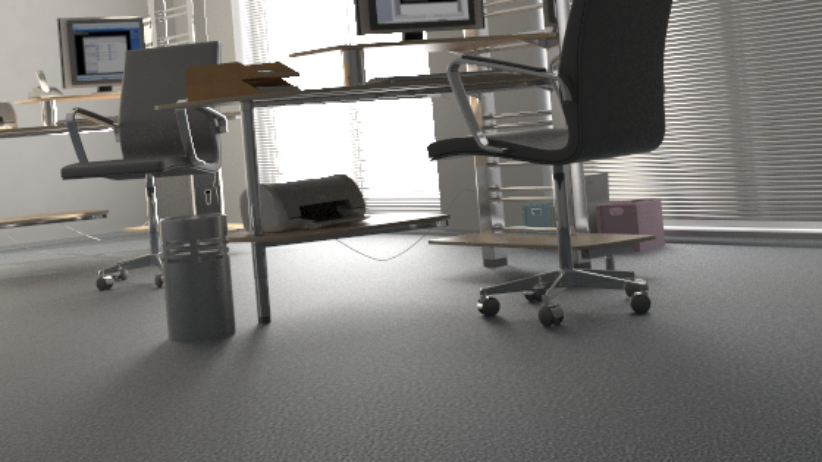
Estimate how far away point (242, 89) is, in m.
4.335
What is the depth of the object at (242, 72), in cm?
436.5
